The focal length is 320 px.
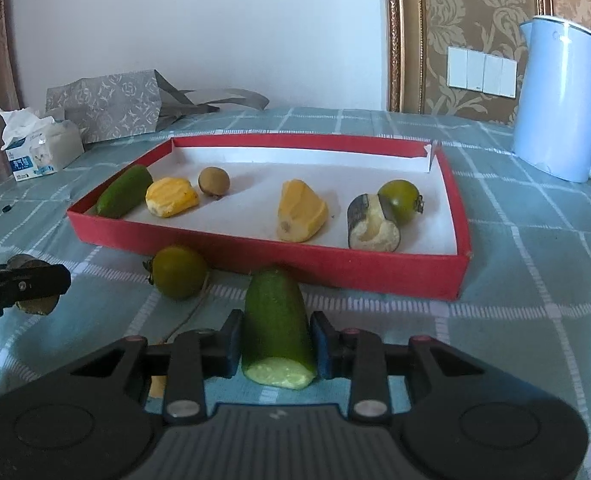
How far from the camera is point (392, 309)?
0.586 ft

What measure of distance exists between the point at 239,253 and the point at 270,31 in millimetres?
675

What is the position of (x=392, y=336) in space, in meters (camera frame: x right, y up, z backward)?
(0.053, -0.052, -0.164)

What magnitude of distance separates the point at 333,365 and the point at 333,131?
1.362ft

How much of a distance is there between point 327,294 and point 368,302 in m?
0.025

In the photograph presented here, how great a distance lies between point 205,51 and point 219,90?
0.771 feet

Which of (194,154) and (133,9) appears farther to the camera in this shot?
(133,9)

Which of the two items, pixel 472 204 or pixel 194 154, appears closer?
pixel 472 204

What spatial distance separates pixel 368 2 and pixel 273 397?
2.527ft

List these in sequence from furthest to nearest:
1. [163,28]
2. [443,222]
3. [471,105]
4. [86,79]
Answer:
[163,28]
[471,105]
[86,79]
[443,222]

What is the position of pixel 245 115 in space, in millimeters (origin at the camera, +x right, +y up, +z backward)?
(-91, 231, -557)

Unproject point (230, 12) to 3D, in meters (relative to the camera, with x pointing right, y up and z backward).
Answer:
(-0.148, 0.551, -0.618)

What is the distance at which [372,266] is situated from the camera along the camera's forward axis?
0.174m

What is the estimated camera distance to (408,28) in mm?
511

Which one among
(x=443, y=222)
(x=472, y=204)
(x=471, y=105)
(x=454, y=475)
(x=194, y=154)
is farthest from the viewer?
(x=471, y=105)

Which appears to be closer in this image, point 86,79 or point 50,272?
point 50,272

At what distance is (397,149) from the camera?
314 millimetres

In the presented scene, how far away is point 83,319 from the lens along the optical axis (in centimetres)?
17.5

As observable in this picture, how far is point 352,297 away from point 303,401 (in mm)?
73

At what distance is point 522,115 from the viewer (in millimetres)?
367

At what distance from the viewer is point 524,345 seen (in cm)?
14.6

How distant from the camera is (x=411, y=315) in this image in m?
0.174

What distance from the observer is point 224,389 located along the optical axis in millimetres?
142
